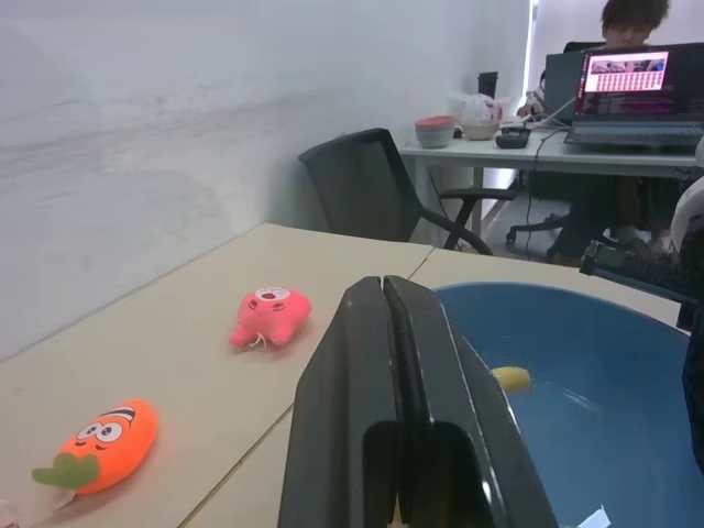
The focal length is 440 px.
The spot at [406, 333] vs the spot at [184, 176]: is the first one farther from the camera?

No.

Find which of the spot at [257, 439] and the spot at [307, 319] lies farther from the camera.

The spot at [307, 319].

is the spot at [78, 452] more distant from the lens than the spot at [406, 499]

Yes.

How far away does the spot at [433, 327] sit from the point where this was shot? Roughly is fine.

0.07 metres.

